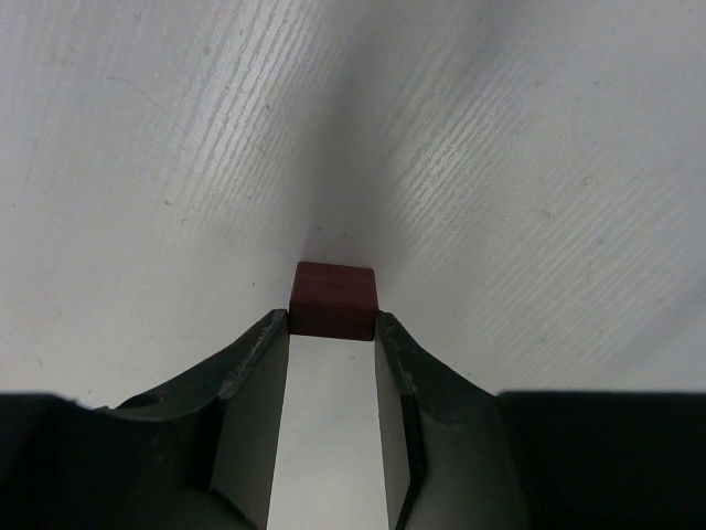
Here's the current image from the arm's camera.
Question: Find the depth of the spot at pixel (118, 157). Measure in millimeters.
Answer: 145 millimeters

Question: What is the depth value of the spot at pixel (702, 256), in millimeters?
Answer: 166 millimeters

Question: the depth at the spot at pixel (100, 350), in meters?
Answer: 0.187 meters

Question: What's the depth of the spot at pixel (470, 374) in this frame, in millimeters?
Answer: 195 millimeters

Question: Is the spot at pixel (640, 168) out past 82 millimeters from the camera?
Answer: Yep

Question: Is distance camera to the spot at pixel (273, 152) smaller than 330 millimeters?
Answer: Yep

